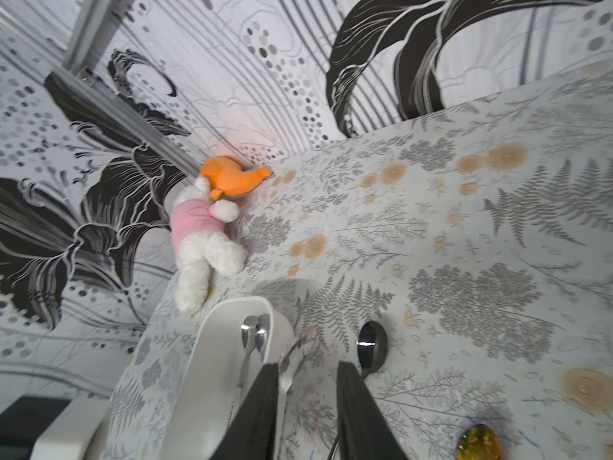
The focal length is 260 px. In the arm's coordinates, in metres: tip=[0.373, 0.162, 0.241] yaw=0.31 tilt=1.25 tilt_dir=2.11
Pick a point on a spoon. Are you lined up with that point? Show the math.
Spoon: pixel (373, 336)
Where the gripper would land, going straight down: (446, 433)
Offset right in the picture ≈ -0.044 m
Offset up in the picture ≈ 0.081 m
Picture right, in the arm's axes = (cos(yaw), sin(yaw)) = (cos(0.31), sin(0.31)) = (0.952, 0.305)
Picture up, in the arm's axes = (-sin(yaw), cos(yaw)) = (-0.305, 0.952)
Move = offset right × picture right + offset up × picture up = -0.044 × (0.952, 0.305) + 0.081 × (-0.305, 0.952) = (-0.067, 0.064) m
New position = tip + move = (0.373, 0.162) + (-0.067, 0.064) = (0.306, 0.226) m
Distance to move = √((-0.067)² + 0.064²) = 0.093 m
Lined up (within 0.02 m)? 0.093 ≥ 0.02, so no
